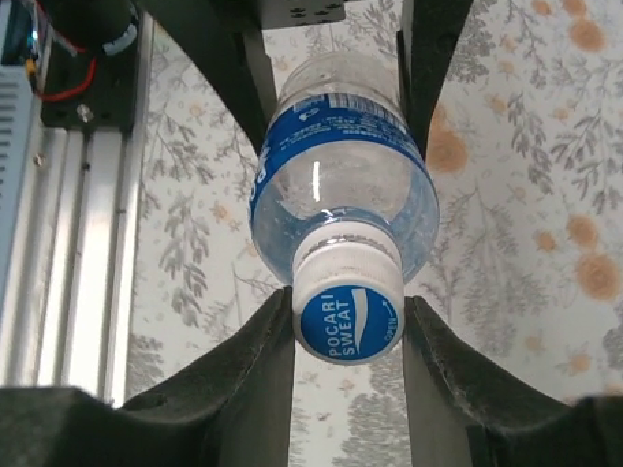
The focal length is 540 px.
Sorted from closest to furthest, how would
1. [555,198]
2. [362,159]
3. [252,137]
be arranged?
[362,159]
[252,137]
[555,198]

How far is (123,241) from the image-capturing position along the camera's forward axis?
427 mm

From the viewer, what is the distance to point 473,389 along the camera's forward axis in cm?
8.0

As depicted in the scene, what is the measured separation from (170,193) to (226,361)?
364 mm

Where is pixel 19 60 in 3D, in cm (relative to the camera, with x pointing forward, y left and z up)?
(47.6, 24.7, 14.7)

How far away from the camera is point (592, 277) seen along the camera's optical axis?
438 mm

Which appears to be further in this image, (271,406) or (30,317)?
(30,317)

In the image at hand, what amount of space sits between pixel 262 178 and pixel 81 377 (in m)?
0.29

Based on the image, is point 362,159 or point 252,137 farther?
point 252,137

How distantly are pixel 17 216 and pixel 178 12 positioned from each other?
31.9 cm

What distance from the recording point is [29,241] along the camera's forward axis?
42.2 cm

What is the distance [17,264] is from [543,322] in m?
0.41

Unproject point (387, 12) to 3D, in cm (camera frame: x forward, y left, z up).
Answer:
(52.2, -7.5, 21.7)

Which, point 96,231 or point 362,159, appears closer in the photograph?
point 362,159

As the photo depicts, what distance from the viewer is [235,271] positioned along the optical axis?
423 mm

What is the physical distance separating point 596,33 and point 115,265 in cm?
51.5

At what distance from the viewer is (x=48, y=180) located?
0.44m

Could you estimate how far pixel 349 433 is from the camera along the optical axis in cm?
38.5

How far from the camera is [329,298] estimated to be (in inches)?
5.14

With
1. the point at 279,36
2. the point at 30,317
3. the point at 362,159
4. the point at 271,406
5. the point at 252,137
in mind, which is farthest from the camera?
the point at 279,36

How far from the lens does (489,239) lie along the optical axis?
44.5 centimetres

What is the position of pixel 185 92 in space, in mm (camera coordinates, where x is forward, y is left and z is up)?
(476, 109, 122)

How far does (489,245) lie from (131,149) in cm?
30.8
